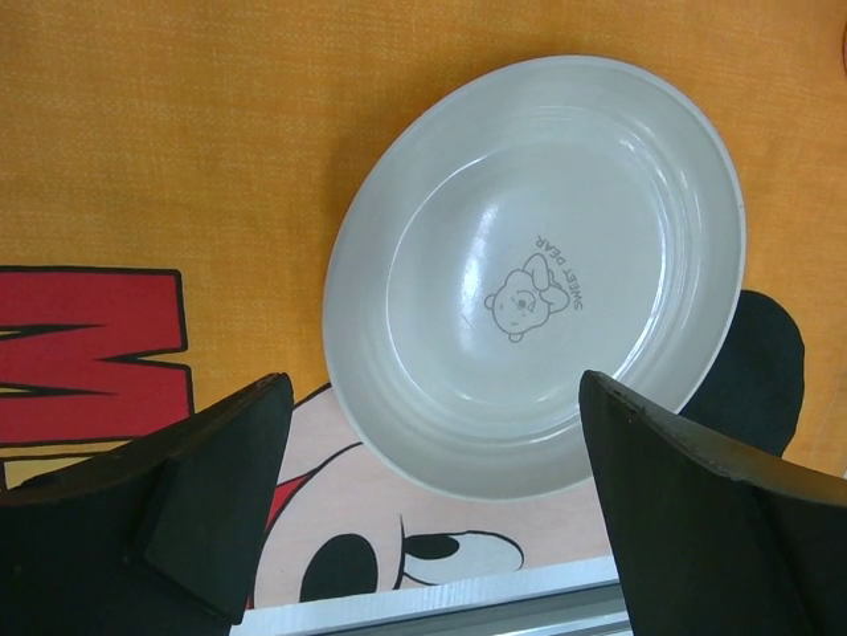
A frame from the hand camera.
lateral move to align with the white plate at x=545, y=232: right by 5.0 cm
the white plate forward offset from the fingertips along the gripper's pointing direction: 9.8 cm
